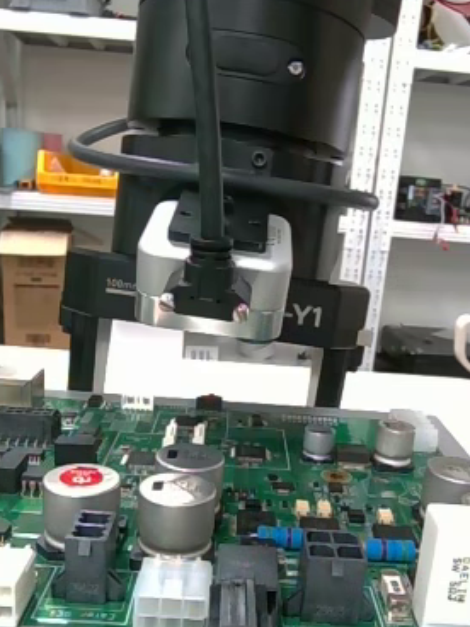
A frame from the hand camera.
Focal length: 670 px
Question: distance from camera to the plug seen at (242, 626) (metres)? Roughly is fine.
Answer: That's 0.11 m.

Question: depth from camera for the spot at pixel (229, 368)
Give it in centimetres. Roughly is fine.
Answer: Roughly 85 cm.

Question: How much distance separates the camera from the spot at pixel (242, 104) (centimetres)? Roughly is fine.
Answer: The spot at pixel (242, 104) sits about 22 cm away.

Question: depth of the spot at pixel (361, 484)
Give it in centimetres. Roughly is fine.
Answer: Depth: 21 cm.

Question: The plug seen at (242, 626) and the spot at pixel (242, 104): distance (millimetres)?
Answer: approx 162 mm

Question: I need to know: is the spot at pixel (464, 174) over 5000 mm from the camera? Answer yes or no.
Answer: No.

